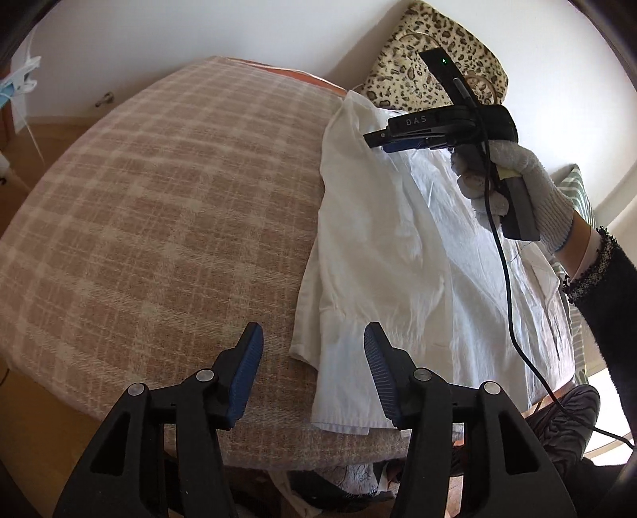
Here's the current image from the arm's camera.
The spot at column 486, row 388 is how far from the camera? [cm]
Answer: approx. 6.2 cm
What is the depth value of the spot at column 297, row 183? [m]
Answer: approx. 0.201 m
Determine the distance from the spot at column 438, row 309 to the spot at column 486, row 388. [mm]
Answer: approx. 121 mm
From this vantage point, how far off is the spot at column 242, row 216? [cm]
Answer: approx. 16.2 cm
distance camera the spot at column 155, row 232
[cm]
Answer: approx. 13.1 cm
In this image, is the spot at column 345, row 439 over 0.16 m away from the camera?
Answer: no
